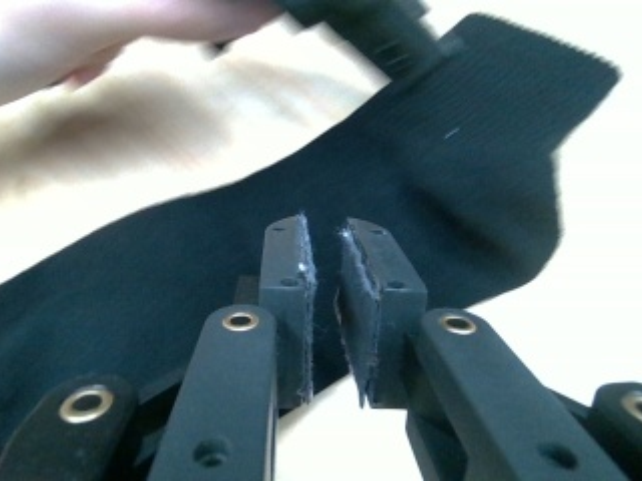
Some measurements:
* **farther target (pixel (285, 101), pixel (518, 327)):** Pixel (285, 101)
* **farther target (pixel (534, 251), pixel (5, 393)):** Pixel (534, 251)
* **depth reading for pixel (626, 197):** 16.2 cm
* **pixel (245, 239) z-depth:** 14.7 cm
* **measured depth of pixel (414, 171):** 16.7 cm
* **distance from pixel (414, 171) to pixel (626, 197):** 7.4 cm
